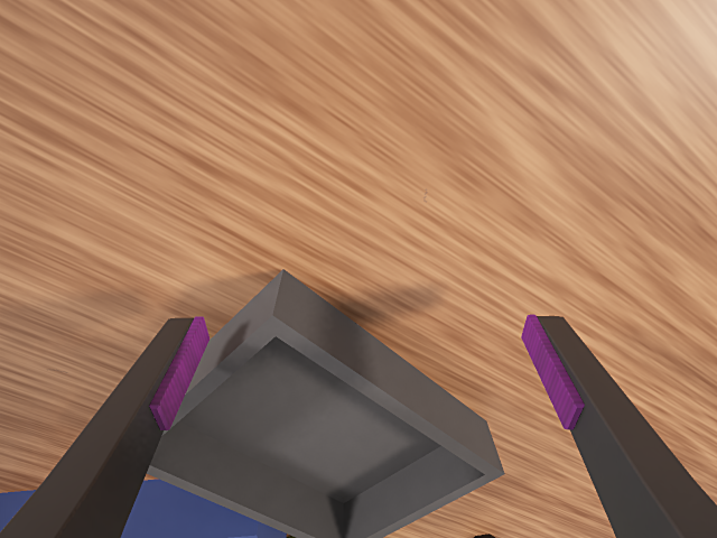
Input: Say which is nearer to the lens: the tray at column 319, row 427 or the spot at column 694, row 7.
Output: The spot at column 694, row 7 is the nearer one.
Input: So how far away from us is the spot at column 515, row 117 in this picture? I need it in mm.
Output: 95 mm, roughly.
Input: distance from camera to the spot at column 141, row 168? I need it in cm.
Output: It's about 9.9 cm away.
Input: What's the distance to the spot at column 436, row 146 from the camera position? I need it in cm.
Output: 9.8 cm, roughly.
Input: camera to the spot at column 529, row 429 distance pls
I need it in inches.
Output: It's about 6.2 in away.
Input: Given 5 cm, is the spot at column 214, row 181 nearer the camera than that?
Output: No.
